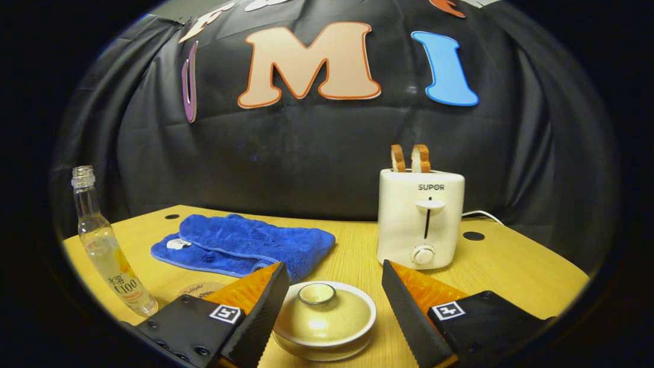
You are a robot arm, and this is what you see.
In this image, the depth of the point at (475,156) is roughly 38.8 cm.
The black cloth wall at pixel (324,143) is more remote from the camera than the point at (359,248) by 10.7 cm.
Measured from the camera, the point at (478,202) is 41.7 cm away.
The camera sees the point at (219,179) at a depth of 54.6 cm.
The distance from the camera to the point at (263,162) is 50.8 cm.
